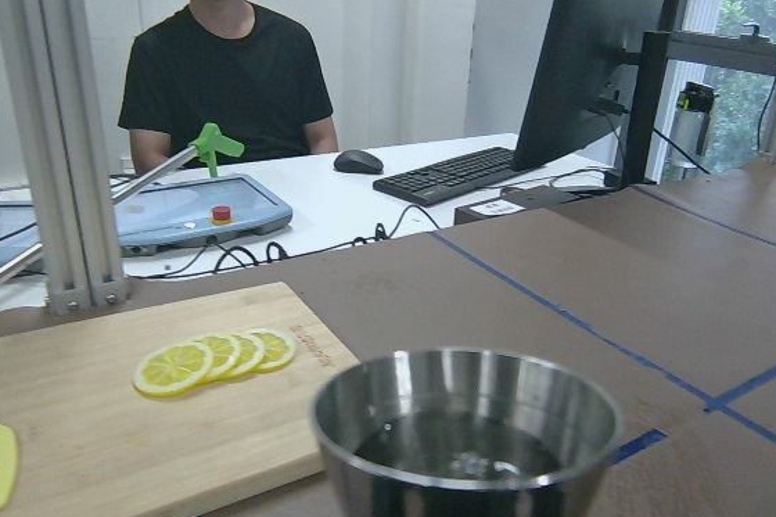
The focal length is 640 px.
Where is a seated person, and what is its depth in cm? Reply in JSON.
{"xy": [229, 65], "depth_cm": 153.9}
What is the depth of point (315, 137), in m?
1.679
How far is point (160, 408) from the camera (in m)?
0.449
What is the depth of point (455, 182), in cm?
127.9
